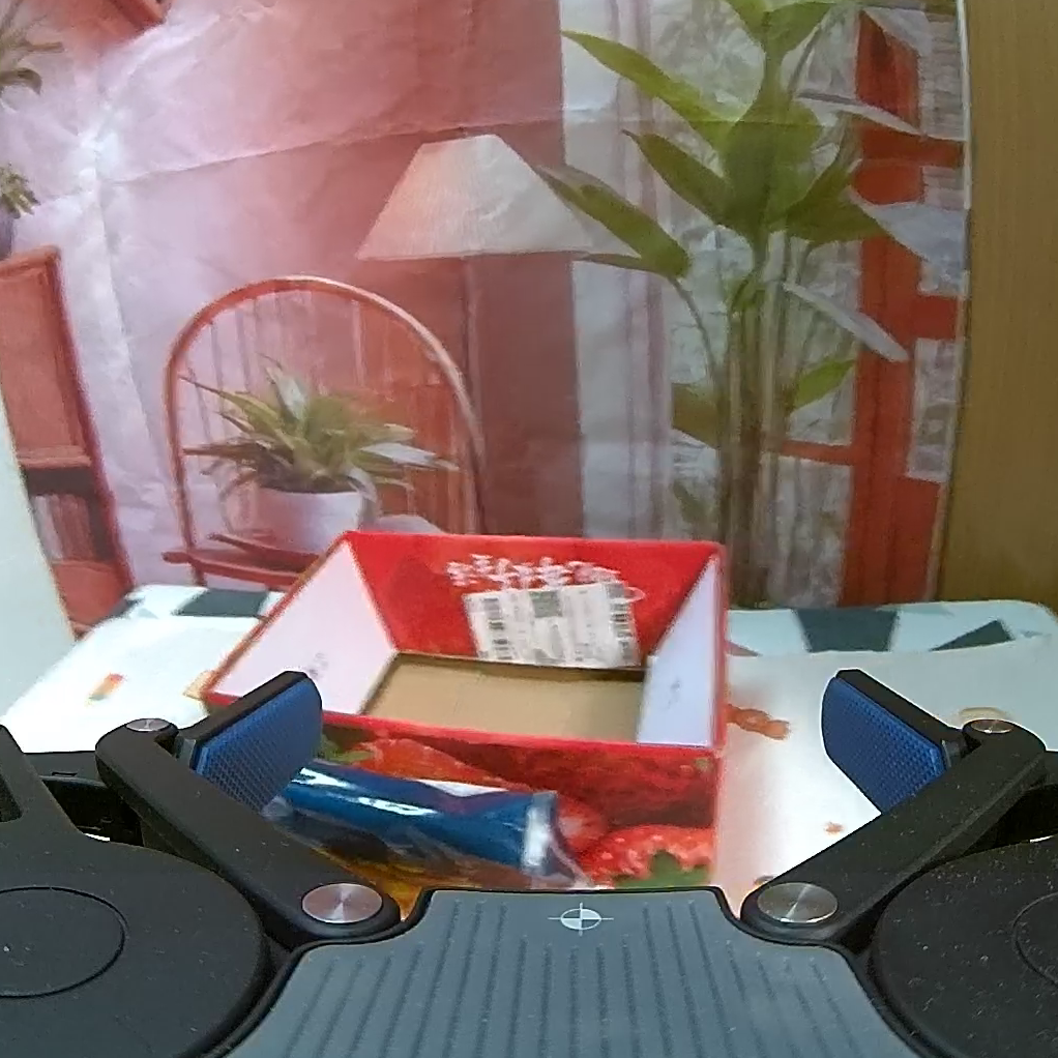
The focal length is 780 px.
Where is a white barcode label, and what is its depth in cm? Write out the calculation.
Pixel: (569, 623)
Edges: (472, 634), (632, 623)
Size in the image = sqrt((632 - 472)^2 + (634 - 623)^2) = 160 px
Physical size ≈ 13.2 cm
Distance = focal length * physical size / size in the image = 780 * 13.2 / 160 = 64.3 cm
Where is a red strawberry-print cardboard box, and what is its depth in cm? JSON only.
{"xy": [639, 801], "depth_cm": 38.0}
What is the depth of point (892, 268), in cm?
68.0
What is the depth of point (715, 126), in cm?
65.8
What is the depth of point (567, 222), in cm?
71.7
